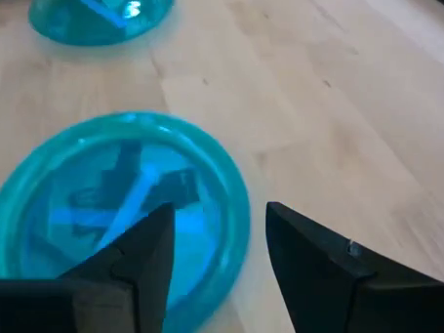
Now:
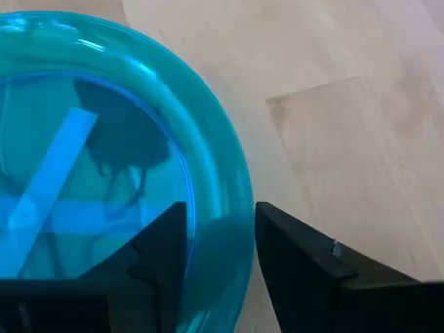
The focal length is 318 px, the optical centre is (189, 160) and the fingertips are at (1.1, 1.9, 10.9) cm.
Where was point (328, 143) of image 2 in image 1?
[293, 178]
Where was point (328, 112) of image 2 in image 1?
[290, 157]
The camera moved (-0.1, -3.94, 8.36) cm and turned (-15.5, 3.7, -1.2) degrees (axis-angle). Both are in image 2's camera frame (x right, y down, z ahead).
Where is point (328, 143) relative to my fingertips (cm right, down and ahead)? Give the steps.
Match in image 1: (293, 178)
Lens distortion: small
Without the rotation = (293, 178) rotated by (15.5, -3.7, 1.2) degrees = (273, 93)
Disparity in x = 273 - 328 = -55 px
Pixels from centre = 273 - 189 = 84 px
Depth = (focal length · move right - pixels from centre · move ahead) / disparity = (318 · (-0.1) - 84 · 8.36) / (-55) = (-31.8 - 702.24) / (-55) = -734.04 / (-55) = 13.3 cm
Right of the camera = (x - centre x) · depth / focal length = (328 - 189) · 13.3 / 318 = 5.8 cm
Down from the camera = (y - centre y) · depth / focal length = (143 - 160) · 13.3 / 318 = -0.7 cm
From the fingertips = (right, down, depth) - fingertips = (5.8, -0.7, 13.3) - (1.1, 1.9, 10.9) = (4.7, -2.6, 2.4) cm
Would closing now pinch that exact spot? no
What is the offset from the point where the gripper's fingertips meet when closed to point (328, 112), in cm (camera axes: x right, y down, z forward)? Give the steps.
Match in image 1: (290, 157)
Lens distortion: small
Without the rotation = (290, 157) rotated by (15.5, -3.7, 1.2) degrees = (272, 71)
Disparity in x = 272 - 328 = -56 px
Pixels from centre = 272 - 189 = 83 px
Depth = (focal length · move right - pixels from centre · move ahead) / disparity = (318 · (-0.1) - 83 · 8.36) / (-56) = (-31.8 - 693.88) / (-56) = -725.68 / (-56) = 13.0 cm
Right of the camera = (x - centre x) · depth / focal length = (328 - 189) · 13.0 / 318 = 5.7 cm
Down from the camera = (y - centre y) · depth / focal length = (112 - 160) · 13.0 / 318 = -2.0 cm
From the fingertips = (right, down, depth) - fingertips = (5.7, -2.0, 13.0) - (1.1, 1.9, 10.9) = (4.6, -3.9, 2.1) cm
Would closing now pinch that exact spot? no
